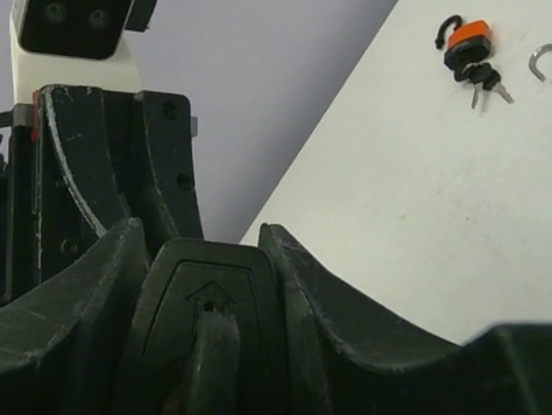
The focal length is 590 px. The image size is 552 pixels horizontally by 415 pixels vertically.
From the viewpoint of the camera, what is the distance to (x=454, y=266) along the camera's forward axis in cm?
54.0

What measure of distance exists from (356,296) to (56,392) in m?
0.049

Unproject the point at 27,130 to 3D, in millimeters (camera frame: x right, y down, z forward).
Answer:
(-98, -30, 223)

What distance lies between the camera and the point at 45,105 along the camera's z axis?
0.699 ft

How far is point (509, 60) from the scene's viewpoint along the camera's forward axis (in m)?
0.598

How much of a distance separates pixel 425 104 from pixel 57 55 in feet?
1.625

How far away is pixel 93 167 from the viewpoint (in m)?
0.206

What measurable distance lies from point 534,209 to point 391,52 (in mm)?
316

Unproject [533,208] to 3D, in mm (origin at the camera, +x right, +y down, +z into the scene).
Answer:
(208, -1, 508)

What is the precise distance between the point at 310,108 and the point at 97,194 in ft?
2.153

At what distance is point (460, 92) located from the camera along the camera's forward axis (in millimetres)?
629

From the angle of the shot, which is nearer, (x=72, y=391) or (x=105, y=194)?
(x=72, y=391)

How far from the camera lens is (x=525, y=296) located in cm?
48.1

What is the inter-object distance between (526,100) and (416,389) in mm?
568

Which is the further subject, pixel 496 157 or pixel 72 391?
pixel 496 157

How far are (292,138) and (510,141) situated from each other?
34.2cm

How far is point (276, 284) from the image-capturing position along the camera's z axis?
11.5cm

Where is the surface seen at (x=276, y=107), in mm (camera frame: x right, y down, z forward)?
(-1, -138, 811)

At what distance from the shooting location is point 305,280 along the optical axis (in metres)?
0.104

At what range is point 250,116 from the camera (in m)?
0.798

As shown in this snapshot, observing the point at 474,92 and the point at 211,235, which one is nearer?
the point at 474,92

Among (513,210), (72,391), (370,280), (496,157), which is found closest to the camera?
(72,391)

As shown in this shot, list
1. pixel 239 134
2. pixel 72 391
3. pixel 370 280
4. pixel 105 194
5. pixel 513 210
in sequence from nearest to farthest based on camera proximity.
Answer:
1. pixel 72 391
2. pixel 105 194
3. pixel 513 210
4. pixel 370 280
5. pixel 239 134
